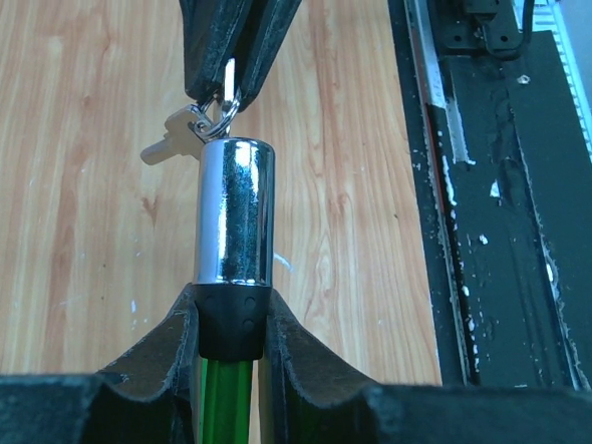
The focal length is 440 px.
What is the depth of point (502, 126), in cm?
34.9
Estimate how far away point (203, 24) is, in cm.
12.0
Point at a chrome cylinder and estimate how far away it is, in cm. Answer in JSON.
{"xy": [235, 223], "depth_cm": 11.1}
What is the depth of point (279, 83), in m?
0.36
